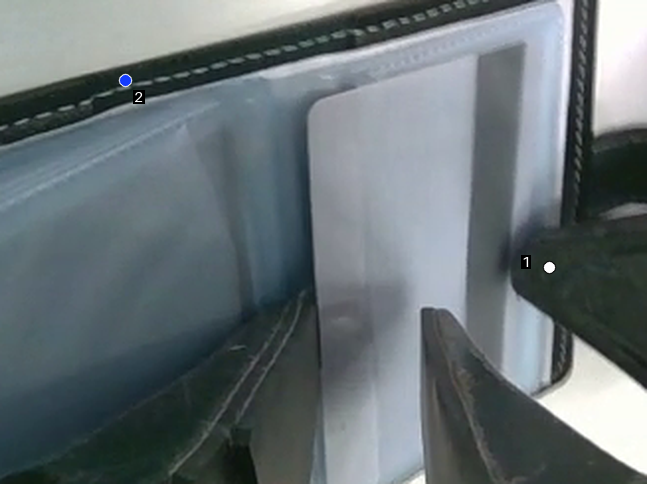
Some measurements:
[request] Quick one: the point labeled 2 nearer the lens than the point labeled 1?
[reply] Yep
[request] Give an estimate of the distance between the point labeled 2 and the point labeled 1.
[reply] 0.087m
